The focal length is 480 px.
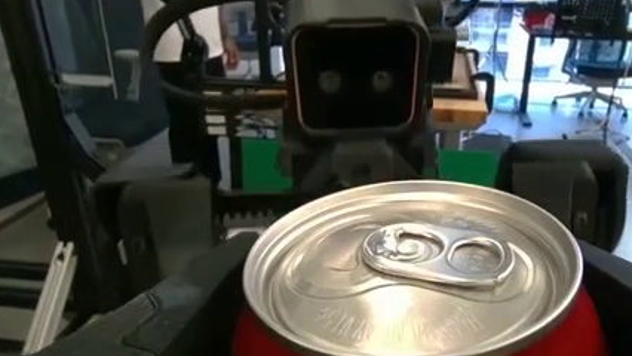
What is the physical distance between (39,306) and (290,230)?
1.982 feet

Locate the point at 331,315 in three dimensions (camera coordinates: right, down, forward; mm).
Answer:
(3, 20, 72)

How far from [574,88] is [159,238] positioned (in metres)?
4.43

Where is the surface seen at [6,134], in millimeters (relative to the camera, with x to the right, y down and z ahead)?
(-1525, -217, 2560)

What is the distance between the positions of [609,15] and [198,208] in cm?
410.9

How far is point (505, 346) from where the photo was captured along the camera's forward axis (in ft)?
0.20

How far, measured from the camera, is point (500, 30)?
379.5 centimetres

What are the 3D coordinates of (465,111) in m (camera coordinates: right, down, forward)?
(0.468, -0.207, 1.462)

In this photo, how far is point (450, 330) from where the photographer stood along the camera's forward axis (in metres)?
0.07

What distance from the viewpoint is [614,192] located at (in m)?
0.15

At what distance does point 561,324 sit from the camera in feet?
0.22

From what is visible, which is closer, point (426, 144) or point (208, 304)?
point (208, 304)

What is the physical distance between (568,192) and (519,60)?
418.9 cm

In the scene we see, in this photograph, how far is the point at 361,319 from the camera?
0.231ft

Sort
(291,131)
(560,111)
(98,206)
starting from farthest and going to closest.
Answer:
(560,111), (291,131), (98,206)

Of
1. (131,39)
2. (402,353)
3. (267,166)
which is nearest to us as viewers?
(402,353)

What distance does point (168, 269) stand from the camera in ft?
0.49

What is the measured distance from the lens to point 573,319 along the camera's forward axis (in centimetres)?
7.0

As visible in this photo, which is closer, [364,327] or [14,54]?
[364,327]

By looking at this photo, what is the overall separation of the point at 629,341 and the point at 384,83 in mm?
120

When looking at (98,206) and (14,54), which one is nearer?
(98,206)

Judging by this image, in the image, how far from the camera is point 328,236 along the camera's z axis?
0.290 feet

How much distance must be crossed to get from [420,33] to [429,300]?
0.12 metres
